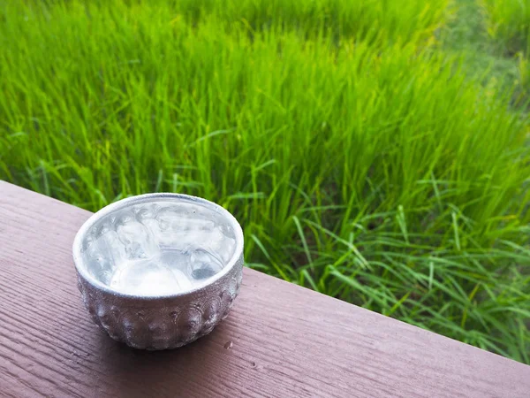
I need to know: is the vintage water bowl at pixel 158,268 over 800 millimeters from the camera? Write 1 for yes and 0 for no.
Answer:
0
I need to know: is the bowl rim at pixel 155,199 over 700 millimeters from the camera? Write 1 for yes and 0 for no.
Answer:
0
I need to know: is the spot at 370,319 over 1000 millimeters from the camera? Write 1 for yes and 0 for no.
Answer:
0
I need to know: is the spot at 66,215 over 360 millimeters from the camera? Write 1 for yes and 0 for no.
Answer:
1
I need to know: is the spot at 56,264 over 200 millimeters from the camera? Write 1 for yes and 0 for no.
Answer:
1
